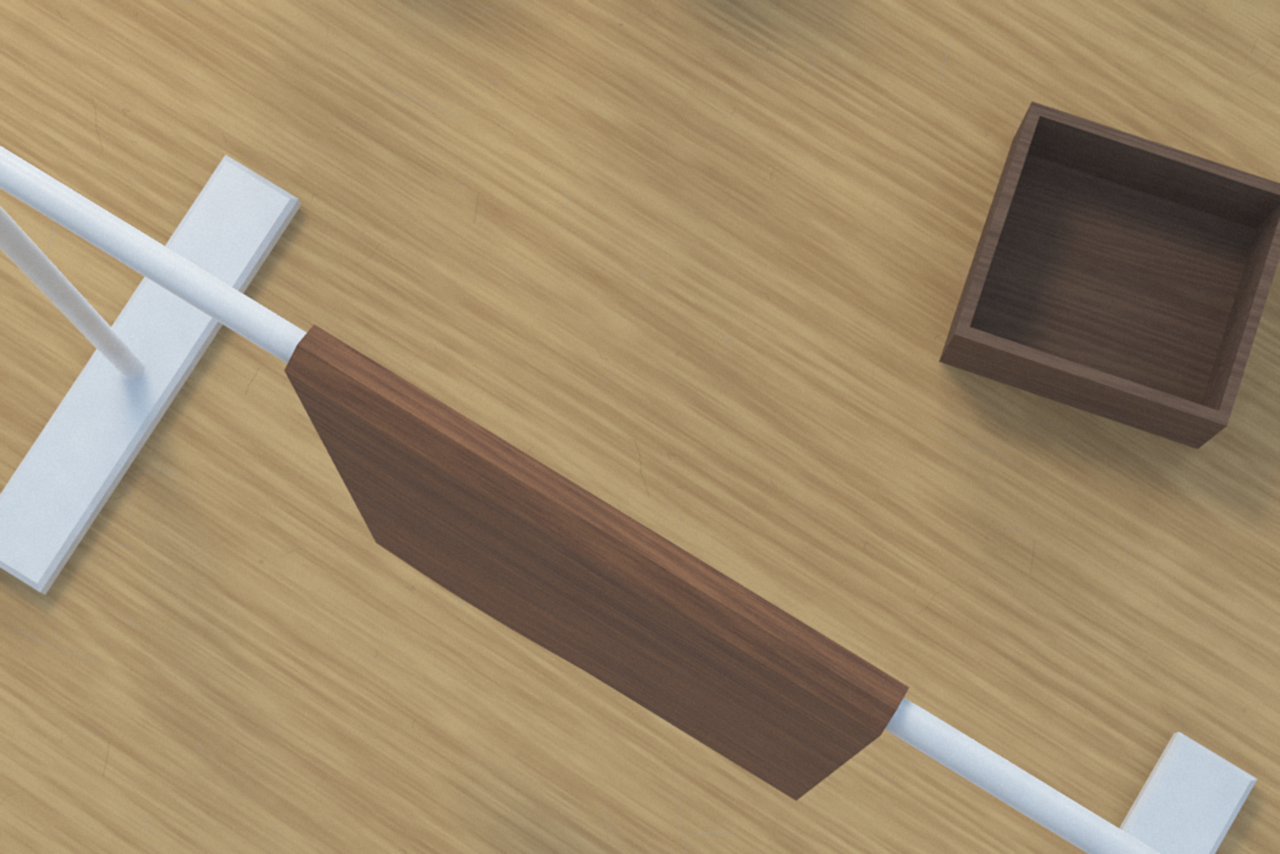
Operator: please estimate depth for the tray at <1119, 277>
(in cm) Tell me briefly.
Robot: The depth at the tray at <1119, 277> is 92.9 cm.
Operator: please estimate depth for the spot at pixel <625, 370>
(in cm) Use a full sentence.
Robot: The spot at pixel <625, 370> lies at roughly 92.6 cm from the camera.
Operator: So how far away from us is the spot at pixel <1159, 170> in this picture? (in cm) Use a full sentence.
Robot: In camera coordinates, the spot at pixel <1159, 170> has a depth of 90.7 cm.
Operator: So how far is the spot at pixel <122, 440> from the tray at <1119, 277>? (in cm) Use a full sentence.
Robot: Taking depth into account, the spot at pixel <122, 440> and the tray at <1119, 277> are 34.6 cm apart.
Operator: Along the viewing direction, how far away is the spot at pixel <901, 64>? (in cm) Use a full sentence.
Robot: The spot at pixel <901, 64> has a depth from the camera of 94.5 cm.
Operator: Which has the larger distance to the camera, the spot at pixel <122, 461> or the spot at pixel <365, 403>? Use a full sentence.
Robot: Given the spot at pixel <122, 461> and the spot at pixel <365, 403>, the farther one from the lens is the spot at pixel <122, 461>.
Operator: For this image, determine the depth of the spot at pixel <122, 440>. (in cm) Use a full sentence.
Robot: The camera sees the spot at pixel <122, 440> at a depth of 90.9 cm.
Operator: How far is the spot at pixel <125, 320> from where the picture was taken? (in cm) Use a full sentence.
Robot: The estimated depth of the spot at pixel <125, 320> from the camera is 91.6 cm.
